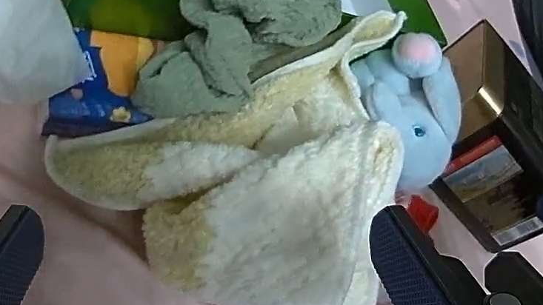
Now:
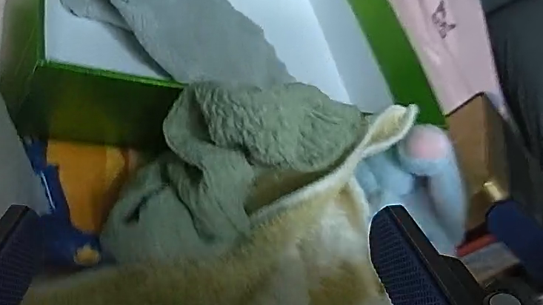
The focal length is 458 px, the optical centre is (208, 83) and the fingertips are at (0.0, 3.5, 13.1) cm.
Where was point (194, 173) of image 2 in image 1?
[202, 33]
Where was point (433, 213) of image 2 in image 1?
[429, 111]
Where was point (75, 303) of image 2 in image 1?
[109, 143]
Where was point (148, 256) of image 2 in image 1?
[168, 105]
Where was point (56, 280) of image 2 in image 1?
[94, 135]
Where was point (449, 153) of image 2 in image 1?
[443, 62]
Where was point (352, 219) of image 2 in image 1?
[344, 97]
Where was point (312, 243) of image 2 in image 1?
[306, 109]
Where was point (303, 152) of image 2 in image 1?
[290, 23]
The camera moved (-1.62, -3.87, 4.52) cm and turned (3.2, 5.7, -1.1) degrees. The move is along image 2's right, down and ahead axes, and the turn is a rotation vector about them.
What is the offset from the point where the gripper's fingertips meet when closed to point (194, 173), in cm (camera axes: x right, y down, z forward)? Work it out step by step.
Same point in image 1: (202, 33)
Lens distortion: small
Corrected for the turn = (202, 33) rotated by (-3.2, -5.7, 1.1) degrees = (157, 58)
Disparity in y = 58 - 173 = -115 px
Pixels from centre = 58 - 83 = -25 px
Depth = (focal length * move down - pixels from centre * move ahead) / disparity = (458 * (-3.87) - (-25) * 4.52) / (-115) = (-1772.46 - (-113)) / (-115) = -1659.46 / (-115) = 14.4 cm
Right of the camera = (x - centre x) * depth / focal length = (194 - 208) * 14.4 / 458 = -0.4 cm
Down from the camera = (y - centre y) * depth / focal length = (173 - 83) * 14.4 / 458 = 2.8 cm
From the fingertips = (right, down, depth) - fingertips = (-0.4, 2.8, 14.4) - (0.0, 3.5, 13.1) = (-0.4, -0.7, 1.3) cm
If I closed now, would that point be between the fingertips? maybe
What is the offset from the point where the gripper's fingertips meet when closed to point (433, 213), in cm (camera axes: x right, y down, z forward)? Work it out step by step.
Same point in image 1: (429, 111)
Lens distortion: too large to triangulate
Depth ≈ 22.3 cm
Right of the camera ≈ 12.4 cm
Down from the camera ≈ 7.2 cm
From the fingertips = (right, down, depth) - fingertips = (12.4, 7.2, 22.3) - (0.0, 3.5, 13.1) = (12.4, 3.7, 9.2) cm
If I closed now, would that point be between the fingertips? no
